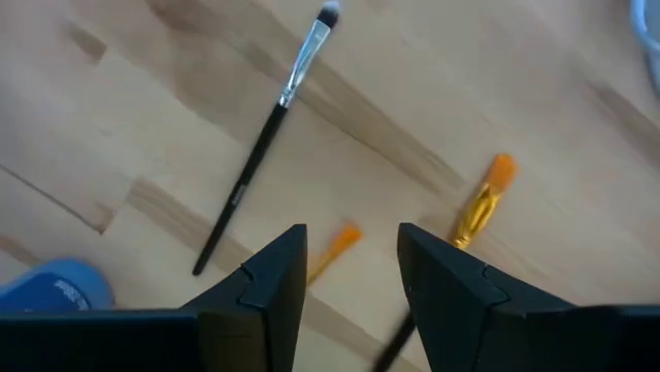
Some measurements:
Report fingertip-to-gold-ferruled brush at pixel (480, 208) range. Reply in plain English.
About 0.092 metres.

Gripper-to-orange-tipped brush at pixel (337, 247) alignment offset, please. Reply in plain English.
It needs 0.005 metres left and 0.042 metres down.

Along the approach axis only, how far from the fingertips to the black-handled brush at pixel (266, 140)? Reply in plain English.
0.069 metres or so.

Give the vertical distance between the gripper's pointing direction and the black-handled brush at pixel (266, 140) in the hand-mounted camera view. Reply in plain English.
Should be 0.017 metres up.

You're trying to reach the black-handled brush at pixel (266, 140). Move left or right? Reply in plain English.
Left!

